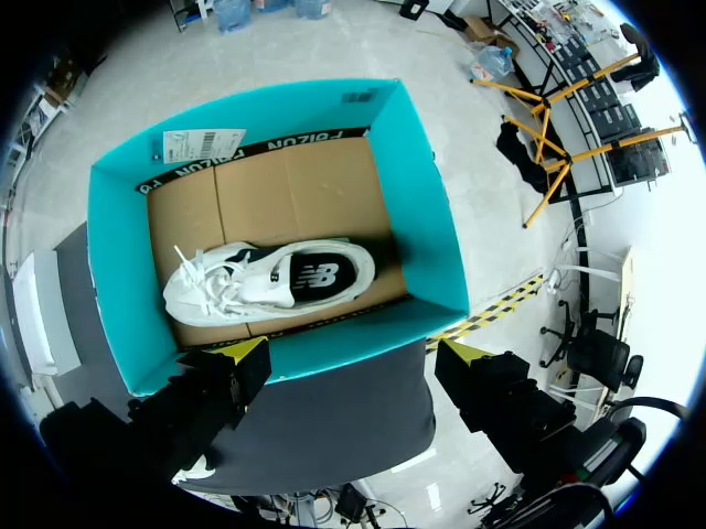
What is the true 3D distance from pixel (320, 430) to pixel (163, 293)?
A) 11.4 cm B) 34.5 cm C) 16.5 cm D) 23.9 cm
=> B) 34.5 cm
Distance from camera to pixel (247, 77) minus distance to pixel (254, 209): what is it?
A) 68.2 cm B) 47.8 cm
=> A) 68.2 cm
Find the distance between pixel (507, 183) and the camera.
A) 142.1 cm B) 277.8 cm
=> A) 142.1 cm
